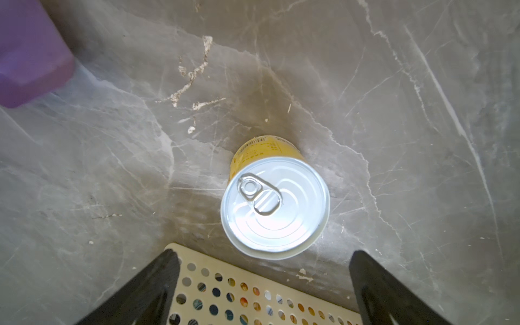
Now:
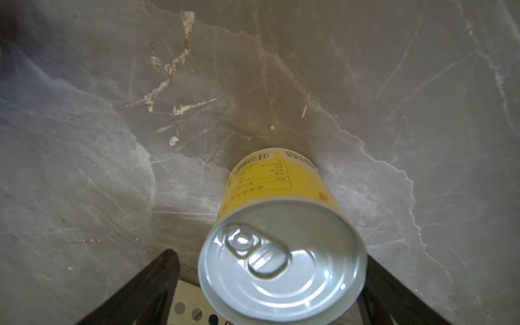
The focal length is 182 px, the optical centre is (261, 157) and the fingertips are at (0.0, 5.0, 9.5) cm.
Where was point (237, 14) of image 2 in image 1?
[242, 39]
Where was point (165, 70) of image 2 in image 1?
[188, 76]
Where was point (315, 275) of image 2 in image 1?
[297, 213]
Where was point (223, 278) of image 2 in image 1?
[236, 218]
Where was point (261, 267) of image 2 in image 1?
[262, 208]
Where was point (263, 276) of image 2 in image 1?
[264, 214]
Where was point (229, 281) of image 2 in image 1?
[240, 221]
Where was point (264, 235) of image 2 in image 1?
[264, 183]
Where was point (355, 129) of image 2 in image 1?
[325, 122]
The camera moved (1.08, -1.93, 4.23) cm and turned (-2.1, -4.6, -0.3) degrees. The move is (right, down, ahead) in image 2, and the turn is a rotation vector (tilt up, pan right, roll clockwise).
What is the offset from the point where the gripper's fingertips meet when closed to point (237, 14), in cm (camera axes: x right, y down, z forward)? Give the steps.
In image 1: (242, 39)
Lens distortion: small
Corrected for the turn = (242, 39) rotated by (2.1, 4.6, 0.3) degrees = (257, 30)
Disparity in x = 257 - 237 = 20 px
Pixels from centre = 257 - 261 = -4 px
Depth = (focal length * move right - pixels from centre * move ahead) / disparity = (182 * 1.08 - (-4) * 4.23) / 20 = (196.56 - (-16.92)) / 20 = 213.48 / 20 = 10.7 cm
Right of the camera: about -1.4 cm
Down from the camera: about -7.9 cm
Offset = (right, down, depth) - fingertips = (-1.4, -7.9, 10.7) - (0.0, 5.0, 9.5) = (-1.4, -12.9, 1.2) cm
Would closing now pinch that exact spot? no
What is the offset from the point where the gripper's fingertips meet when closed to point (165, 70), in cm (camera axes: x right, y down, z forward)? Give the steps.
In image 1: (188, 76)
Lens distortion: small
Corrected for the turn = (188, 76) rotated by (2.1, 4.6, 0.3) degrees = (204, 70)
Disparity in x = 204 - 165 = 39 px
Pixels from centre = 204 - 261 = -57 px
Depth = (focal length * move right - pixels from centre * move ahead) / disparity = (182 * 1.08 - (-57) * 4.23) / 39 = (196.56 - (-241.11)) / 39 = 437.67 / 39 = 11.2 cm
Right of the camera: about -5.9 cm
Down from the camera: about -5.1 cm
Offset = (right, down, depth) - fingertips = (-5.9, -5.1, 11.2) - (0.0, 5.0, 9.5) = (-5.9, -10.1, 1.7) cm
Would closing now pinch that exact spot? no
